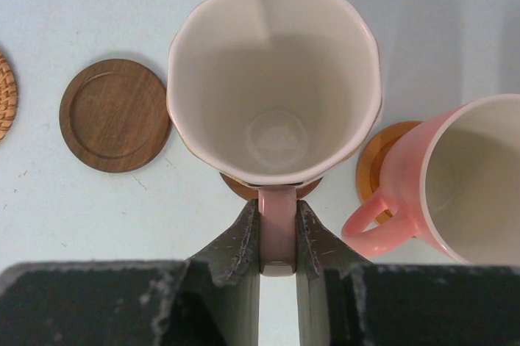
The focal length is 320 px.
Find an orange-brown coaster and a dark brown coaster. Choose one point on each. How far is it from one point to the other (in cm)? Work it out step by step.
Orange-brown coaster: at (374, 153), depth ≈ 24.2 cm
Dark brown coaster: at (114, 118), depth ≈ 24.8 cm
Difference across the image ≈ 20.5 cm
Depth difference = 24.8 − 24.2 = 0.6 cm
Straight-line distance = √(difference across the image² + depth difference²) = √(20.5² + 0.6²) = 20.5 cm
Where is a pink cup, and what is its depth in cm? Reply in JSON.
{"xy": [482, 192], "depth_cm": 20.6}
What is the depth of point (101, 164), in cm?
24.8
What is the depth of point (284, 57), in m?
0.147
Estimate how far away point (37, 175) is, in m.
0.253
